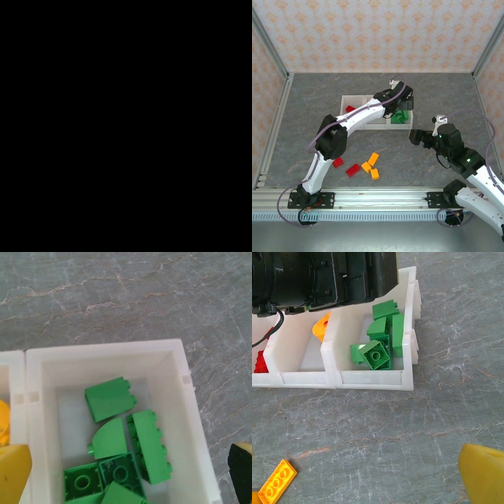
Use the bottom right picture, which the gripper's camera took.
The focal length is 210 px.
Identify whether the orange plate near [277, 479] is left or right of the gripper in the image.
Left.
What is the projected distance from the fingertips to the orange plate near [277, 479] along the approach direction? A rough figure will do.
143 mm.
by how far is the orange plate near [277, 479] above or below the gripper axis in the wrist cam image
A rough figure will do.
Down 205 mm.
